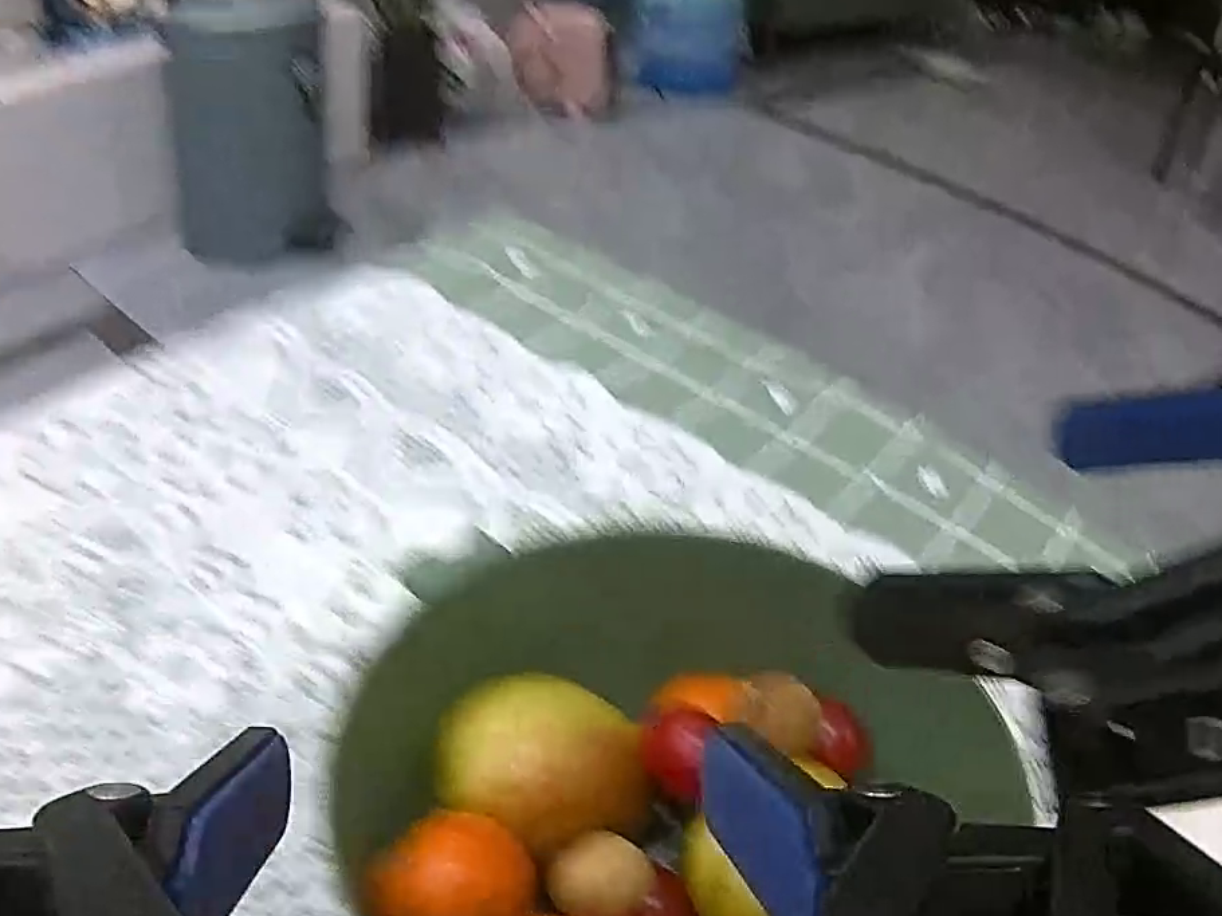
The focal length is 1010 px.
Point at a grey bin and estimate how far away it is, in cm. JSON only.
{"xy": [247, 74], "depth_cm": 130.0}
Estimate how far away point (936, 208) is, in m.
1.839
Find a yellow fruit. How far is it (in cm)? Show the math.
Pixel: (530, 751)
Edges: (448, 711), (646, 820)
Apparent size = sqrt((646 - 448)**2 + (820 - 711)**2) = 226 px
Actual size ~ 6.9 cm
Depth = focal length * actual size / apparent size = 1010 * 6.9 / 226 = 30.8 cm
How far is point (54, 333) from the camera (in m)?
1.341
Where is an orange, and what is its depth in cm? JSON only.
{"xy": [448, 891], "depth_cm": 24.6}
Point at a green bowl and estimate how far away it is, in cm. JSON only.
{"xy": [605, 613], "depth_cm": 33.0}
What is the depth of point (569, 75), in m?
2.013
